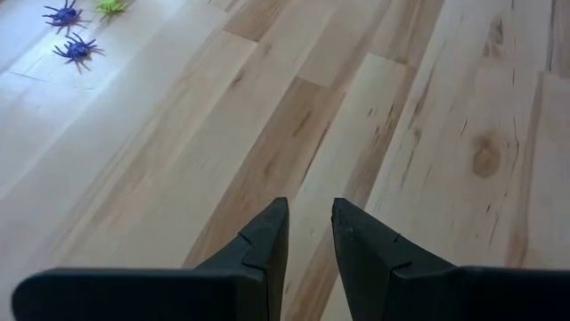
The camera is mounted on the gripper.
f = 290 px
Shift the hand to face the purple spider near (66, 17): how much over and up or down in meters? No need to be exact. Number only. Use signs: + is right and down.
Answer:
[-0.22, -0.09]
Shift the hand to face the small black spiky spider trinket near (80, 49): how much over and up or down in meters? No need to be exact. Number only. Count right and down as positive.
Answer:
[-0.19, -0.06]
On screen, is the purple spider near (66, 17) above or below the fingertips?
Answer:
Above.
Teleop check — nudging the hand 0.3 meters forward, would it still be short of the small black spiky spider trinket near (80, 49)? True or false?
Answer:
False.
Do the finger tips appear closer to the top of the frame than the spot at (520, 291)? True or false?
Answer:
True.
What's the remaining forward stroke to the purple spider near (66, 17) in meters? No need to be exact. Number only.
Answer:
0.20
